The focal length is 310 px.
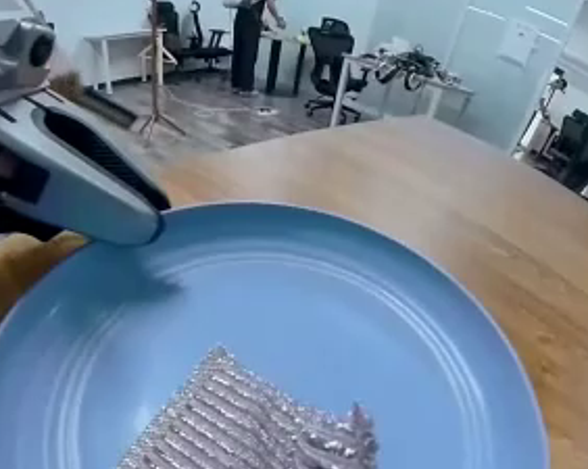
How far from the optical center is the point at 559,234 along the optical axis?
14.38 inches

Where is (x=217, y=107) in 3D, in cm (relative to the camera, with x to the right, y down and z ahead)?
(-77.8, -133.7, 335.8)

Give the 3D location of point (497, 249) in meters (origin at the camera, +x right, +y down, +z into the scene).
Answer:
(0.202, 0.004, 0.286)

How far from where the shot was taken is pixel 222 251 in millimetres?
198

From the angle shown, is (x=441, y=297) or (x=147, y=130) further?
(x=147, y=130)

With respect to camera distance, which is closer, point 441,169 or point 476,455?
point 476,455

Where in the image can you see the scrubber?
(199, 434)

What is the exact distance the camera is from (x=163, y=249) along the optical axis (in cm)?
18.6

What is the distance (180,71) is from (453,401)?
523.8 cm

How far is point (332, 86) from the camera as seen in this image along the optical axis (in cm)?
323.1

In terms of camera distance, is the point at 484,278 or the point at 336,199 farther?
the point at 336,199

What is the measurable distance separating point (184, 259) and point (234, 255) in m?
0.030

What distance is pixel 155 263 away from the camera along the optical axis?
0.588 feet

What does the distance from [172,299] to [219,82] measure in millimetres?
4898

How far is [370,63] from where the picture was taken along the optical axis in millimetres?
2628

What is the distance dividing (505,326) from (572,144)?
5.043 m

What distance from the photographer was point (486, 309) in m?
0.206

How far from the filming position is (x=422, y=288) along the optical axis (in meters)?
0.181
